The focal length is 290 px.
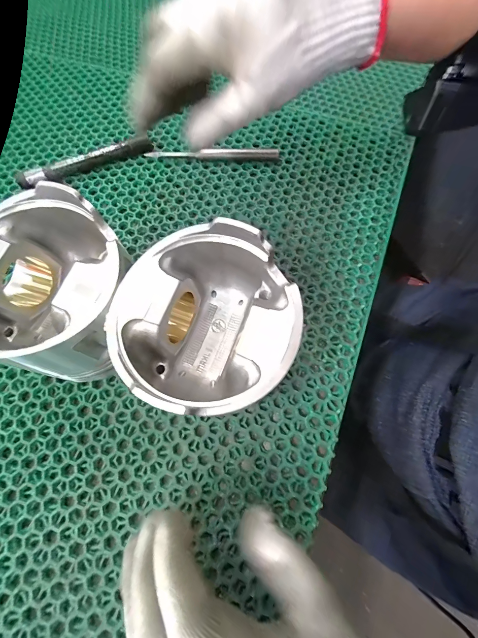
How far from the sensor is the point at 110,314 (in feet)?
0.558

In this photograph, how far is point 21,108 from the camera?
35.5 centimetres

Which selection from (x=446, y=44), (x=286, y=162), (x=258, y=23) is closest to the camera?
(x=258, y=23)

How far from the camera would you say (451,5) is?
0.547 ft

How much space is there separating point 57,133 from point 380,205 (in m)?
0.375

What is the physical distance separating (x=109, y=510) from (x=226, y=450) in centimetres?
9.3

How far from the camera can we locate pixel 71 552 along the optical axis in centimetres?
20.2

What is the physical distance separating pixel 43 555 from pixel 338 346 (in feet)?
0.882

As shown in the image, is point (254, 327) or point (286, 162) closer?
point (254, 327)

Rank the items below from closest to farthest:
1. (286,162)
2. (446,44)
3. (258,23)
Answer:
(258,23) → (446,44) → (286,162)

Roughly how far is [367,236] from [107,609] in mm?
362

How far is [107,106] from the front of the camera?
0.355 m

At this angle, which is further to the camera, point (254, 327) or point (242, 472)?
point (242, 472)

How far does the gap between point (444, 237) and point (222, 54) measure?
0.675 meters

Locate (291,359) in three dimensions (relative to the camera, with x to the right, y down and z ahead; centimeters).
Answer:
(2.9, 2.3, 16.4)

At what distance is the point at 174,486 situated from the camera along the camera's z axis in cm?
21.7

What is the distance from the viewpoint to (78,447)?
22.6 centimetres

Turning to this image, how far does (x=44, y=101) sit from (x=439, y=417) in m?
0.568

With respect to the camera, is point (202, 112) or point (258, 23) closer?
point (258, 23)

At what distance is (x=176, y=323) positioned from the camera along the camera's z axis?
20.8 centimetres

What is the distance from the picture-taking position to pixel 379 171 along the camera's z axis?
0.319 metres

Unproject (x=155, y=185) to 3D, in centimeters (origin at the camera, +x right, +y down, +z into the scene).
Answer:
(-9.0, -14.4, 31.3)

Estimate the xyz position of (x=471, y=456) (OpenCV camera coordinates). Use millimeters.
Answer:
(173, 103, 216)
